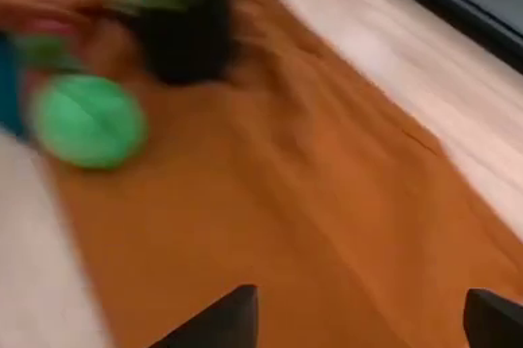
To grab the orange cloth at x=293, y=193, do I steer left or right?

Left.

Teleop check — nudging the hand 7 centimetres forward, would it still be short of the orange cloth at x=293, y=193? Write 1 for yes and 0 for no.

1

